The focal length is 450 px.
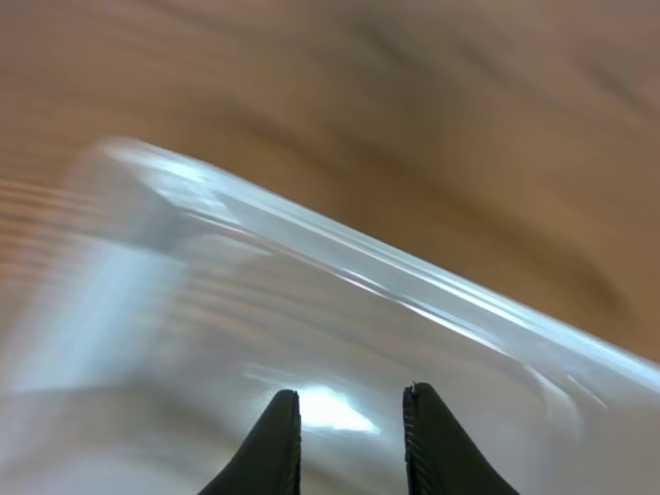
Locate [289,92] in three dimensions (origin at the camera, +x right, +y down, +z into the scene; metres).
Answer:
(-0.029, -0.112, 0.328)

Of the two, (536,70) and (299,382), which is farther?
(536,70)

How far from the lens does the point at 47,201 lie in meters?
0.316

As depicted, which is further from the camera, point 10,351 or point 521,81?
point 521,81

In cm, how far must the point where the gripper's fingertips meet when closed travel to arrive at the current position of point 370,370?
20.7

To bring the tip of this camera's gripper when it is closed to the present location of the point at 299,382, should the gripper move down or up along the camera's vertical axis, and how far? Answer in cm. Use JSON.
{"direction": "down", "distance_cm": 5.5}

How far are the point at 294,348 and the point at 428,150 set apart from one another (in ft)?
0.550

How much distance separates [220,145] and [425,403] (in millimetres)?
277

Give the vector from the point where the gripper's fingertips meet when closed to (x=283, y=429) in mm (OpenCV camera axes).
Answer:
(-16, -4, -21)

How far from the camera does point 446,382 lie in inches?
11.54

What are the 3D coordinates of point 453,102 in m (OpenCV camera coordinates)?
(0.092, -0.108, 0.325)

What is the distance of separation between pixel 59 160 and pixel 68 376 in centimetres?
14.4

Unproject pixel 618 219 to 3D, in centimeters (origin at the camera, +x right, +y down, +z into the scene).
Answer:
(21.3, -2.1, 31.0)

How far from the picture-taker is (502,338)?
297 millimetres

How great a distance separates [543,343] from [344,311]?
0.140 metres

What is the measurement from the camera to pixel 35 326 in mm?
302

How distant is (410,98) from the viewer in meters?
0.326

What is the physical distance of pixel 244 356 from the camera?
298 millimetres

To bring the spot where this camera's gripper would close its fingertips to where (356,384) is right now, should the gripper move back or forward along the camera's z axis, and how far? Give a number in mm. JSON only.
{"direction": "forward", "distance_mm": 199}

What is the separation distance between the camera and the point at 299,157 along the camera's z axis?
0.320 metres

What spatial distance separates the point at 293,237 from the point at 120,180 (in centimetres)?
12.4

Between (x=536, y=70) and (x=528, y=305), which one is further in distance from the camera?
(x=536, y=70)

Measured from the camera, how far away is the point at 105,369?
0.297 metres

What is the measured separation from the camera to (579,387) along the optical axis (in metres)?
0.291

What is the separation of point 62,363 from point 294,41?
27.0 centimetres
